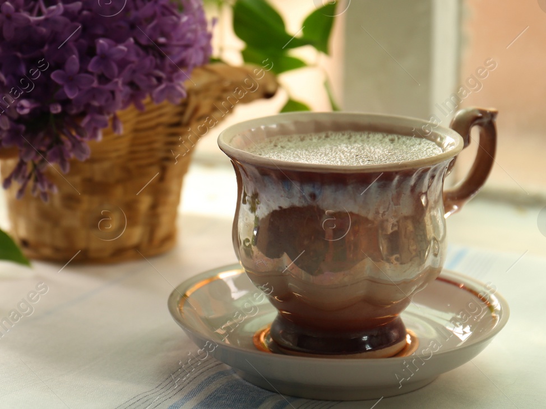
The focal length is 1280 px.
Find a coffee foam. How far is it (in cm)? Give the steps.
Pixel: (345, 147)
Edge pixels: (246, 149), (440, 149)
Size in pixels = 440 − 246 = 194 px
Actual size ≈ 8.5 cm
Distance = focal length × actual size ÷ size in pixels = 1280 × 8.5 ÷ 194 = 56.1 cm
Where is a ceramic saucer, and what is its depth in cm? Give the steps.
Pixel: (337, 380)
Edge pixels: (173, 317), (491, 339)
Size in pixels = √((491 − 173)² + (339 − 317)²) = 319 px
Actual size ≈ 13.8 cm
Distance = focal length × actual size ÷ size in pixels = 1280 × 13.8 ÷ 319 = 55.4 cm
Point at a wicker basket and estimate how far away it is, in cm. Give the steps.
Pixel: (131, 176)
Edge pixels: (31, 256), (263, 71)
Size in pixels = √((263 − 31)² + (256 − 71)²) = 297 px
Actual size ≈ 16.1 cm
Distance = focal length × actual size ÷ size in pixels = 1280 × 16.1 ÷ 297 = 69.4 cm
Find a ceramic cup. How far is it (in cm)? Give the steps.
Pixel: (348, 226)
Edge pixels: (270, 328), (477, 108)
Size in pixels = √((477 − 270)² + (328 − 108)²) = 302 px
Actual size ≈ 12.6 cm
Distance = focal length × actual size ÷ size in pixels = 1280 × 12.6 ÷ 302 = 53.4 cm
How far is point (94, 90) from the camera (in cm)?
61.9
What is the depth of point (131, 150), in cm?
68.7
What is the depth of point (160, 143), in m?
0.692
